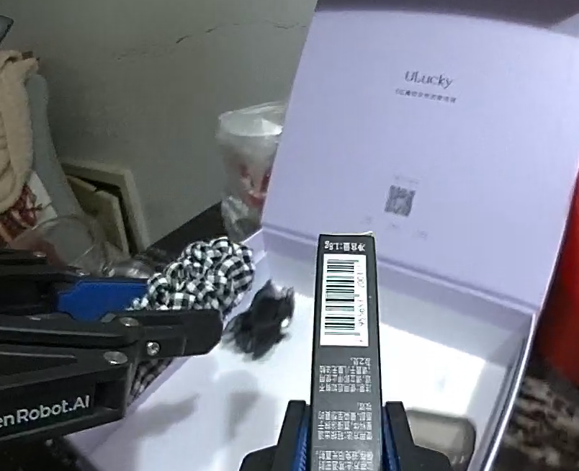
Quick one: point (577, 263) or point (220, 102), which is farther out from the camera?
point (220, 102)

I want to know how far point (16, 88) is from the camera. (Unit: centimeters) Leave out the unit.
77.0

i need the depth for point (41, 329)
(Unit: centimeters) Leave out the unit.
11.1

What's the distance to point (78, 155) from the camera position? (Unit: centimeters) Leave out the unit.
106.8

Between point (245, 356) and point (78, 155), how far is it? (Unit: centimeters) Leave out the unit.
96.7

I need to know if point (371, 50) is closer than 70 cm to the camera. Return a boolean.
True

